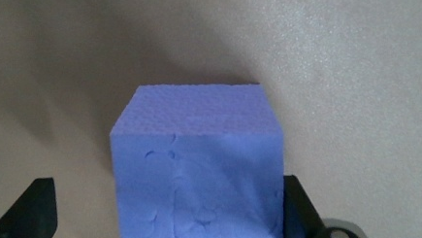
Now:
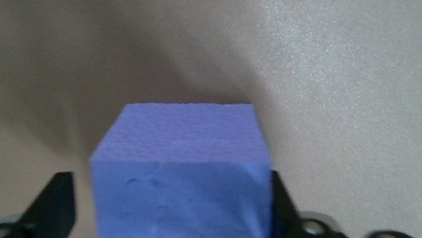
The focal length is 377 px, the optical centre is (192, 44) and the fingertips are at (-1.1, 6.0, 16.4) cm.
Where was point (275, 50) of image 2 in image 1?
[281, 31]
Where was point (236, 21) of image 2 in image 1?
[242, 4]
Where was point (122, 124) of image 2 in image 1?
[137, 103]
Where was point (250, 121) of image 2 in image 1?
[260, 99]
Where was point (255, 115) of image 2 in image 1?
[264, 93]
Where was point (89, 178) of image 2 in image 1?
[107, 153]
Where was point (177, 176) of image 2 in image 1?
[193, 147]
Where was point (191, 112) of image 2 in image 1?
[202, 92]
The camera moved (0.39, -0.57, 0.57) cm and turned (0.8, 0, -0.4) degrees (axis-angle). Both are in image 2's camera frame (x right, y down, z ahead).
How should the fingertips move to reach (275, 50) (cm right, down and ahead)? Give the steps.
Match in image 1: (281, 31)
Lens distortion: small
With the camera's turn undone = (281, 31) rotated by (-0.8, 0, 0.4) degrees = (281, 37)
Shift in y = 37 − 50 = -13 px
Pixels from centre = 37 − 44 = -7 px
Depth = (focal length × move down − pixels from centre × move ahead) / shift = (377 × (-0.57) − (-7) × 0.57) / (-13) = (-214.89 − (-3.99)) / (-13) = -210.9 / (-13) = 16.2 cm
Right of the camera = (x − centre x) × depth / focal length = (275 − 192) × 16.2 / 377 = 3.6 cm
Down from the camera = (y − centre y) × depth / focal length = (50 − 44) × 16.2 / 377 = 0.3 cm
Offset = (right, down, depth) − fingertips = (3.6, 0.3, 16.2) − (-1.1, 6.0, 16.4) = (4.7, -5.7, -0.2) cm
Between the fingers? no
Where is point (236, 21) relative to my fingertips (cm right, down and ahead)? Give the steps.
Match in image 1: (242, 4)
Lens distortion: small
With the camera's turn undone = (242, 4) rotated by (-0.8, 0, 0.4) degrees = (242, 10)
Shift in y = 10 − 21 = -11 px
Pixels from centre = 10 − 44 = -34 px
Depth = (focal length × move down − pixels from centre × move ahead) / shift = (377 × (-0.57) − (-34) × 0.57) / (-11) = (-214.89 − (-19.38)) / (-11) = -195.51 / (-11) = 17.8 cm
Right of the camera = (x − centre x) × depth / focal length = (236 − 192) × 17.8 / 377 = 2.1 cm
Down from the camera = (y − centre y) × depth / focal length = (21 − 44) × 17.8 / 377 = -1.1 cm
Offset = (right, down, depth) − fingertips = (2.1, -1.1, 17.8) − (-1.1, 6.0, 16.4) = (3.2, -7.1, 1.4) cm
Between the fingers? no
